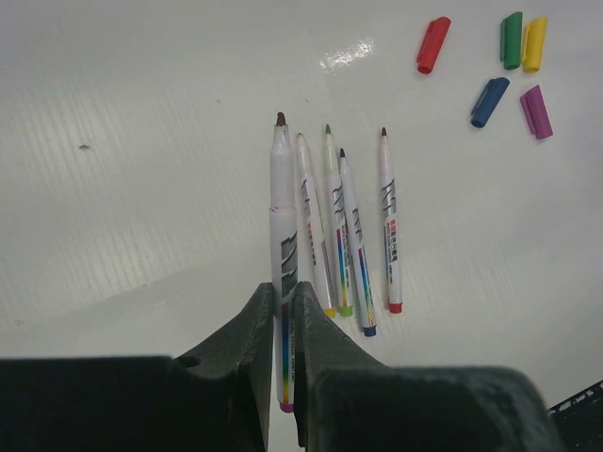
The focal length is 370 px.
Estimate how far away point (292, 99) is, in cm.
25.5
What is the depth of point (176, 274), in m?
0.24
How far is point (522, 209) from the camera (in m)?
0.29
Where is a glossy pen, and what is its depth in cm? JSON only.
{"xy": [386, 164], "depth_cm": 26.5}
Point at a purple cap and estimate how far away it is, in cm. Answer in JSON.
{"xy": [532, 103], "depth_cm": 28.8}
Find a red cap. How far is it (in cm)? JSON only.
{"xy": [438, 27], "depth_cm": 26.8}
